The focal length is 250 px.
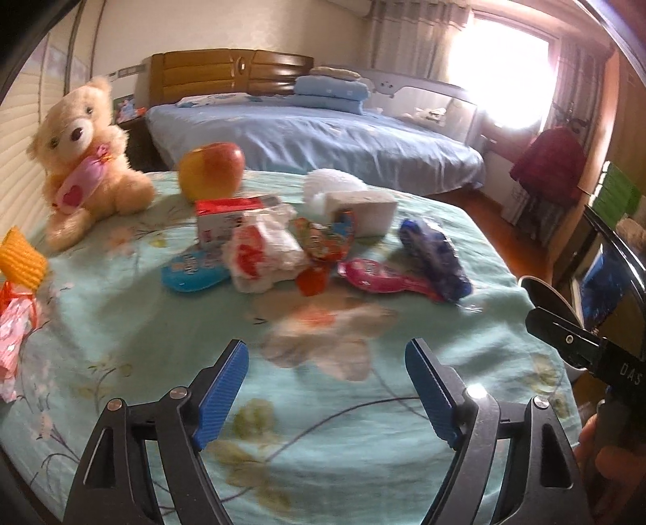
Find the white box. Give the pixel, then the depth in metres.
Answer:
[362,210], 0.253 metres

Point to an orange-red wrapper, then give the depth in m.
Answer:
[324,245], 0.206 m

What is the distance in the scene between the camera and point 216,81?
154.9 cm

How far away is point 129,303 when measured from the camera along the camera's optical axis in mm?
162

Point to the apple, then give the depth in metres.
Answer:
[212,171], 0.255 metres

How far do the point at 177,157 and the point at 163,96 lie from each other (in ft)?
5.364

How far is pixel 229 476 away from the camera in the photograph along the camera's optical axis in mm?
96

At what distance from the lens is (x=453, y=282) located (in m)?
0.209

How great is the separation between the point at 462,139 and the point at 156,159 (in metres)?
2.377

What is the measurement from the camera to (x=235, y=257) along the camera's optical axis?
170 millimetres

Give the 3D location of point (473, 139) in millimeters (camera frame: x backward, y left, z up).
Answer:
(-1398, -1088, 1019)

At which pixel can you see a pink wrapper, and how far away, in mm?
[382,278], 214 mm

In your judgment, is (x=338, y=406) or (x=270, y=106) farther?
(x=270, y=106)

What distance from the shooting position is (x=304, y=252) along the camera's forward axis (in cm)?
20.5

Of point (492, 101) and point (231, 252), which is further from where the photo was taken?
point (492, 101)

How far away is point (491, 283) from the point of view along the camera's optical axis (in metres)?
0.261

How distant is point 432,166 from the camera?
2.823ft

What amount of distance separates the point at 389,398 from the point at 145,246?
27.3 centimetres

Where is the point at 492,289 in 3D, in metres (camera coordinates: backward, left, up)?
(-0.243, -0.192, -0.014)

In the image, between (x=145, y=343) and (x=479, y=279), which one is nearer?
(x=145, y=343)

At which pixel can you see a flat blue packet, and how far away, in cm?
(191, 272), 18.3 cm

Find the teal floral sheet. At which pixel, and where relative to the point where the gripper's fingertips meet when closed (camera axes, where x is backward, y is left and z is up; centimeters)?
(324, 403), offset (-1.0, 0.2, -4.4)

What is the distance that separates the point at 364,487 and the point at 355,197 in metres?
0.251
